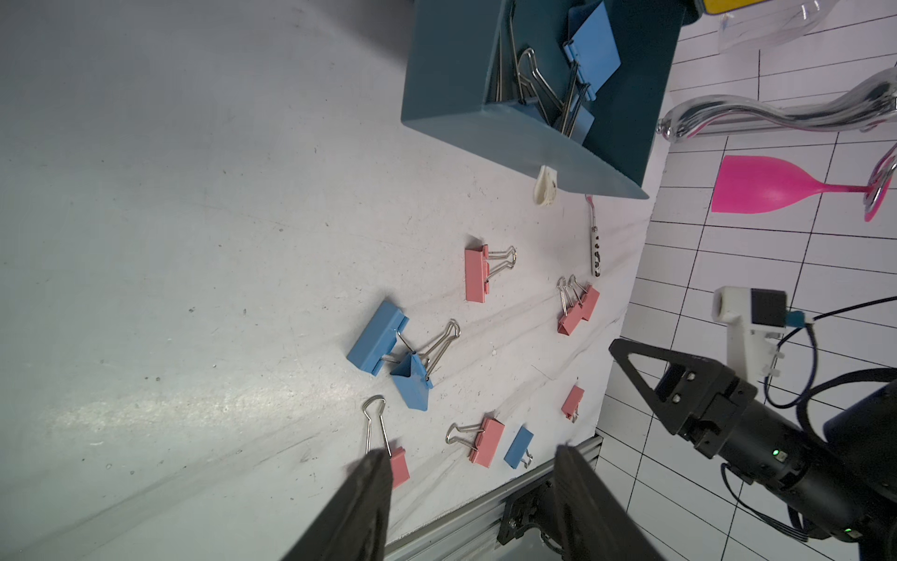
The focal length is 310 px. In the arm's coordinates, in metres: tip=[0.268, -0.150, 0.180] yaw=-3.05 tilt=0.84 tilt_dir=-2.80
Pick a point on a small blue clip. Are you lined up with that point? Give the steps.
Small blue clip: at (375, 343)
Going straight down, the gripper lands at: (277, 314)
Error right in the picture ≈ 0.058 m
Error up in the picture ≈ -0.034 m
Picture right, in the arm's axes = (cos(yaw), sin(yaw)) = (cos(-3.05), sin(-3.05)) = (-0.996, -0.091)
Picture up, in the arm's axes = (-sin(yaw), cos(yaw)) = (0.091, -0.996)
Move = error right × picture right + error up × picture up = 0.058 × (-0.996, -0.091) + (-0.034) × (0.091, -0.996) = (-0.061, 0.029) m
Goal = tip + move = (0.268, -0.150) + (-0.061, 0.029) = (0.207, -0.121) m
Distance to move = √((-0.061)² + 0.029²) = 0.068 m
Lined up (within 0.02 m)? 0.068 ≥ 0.02, so no
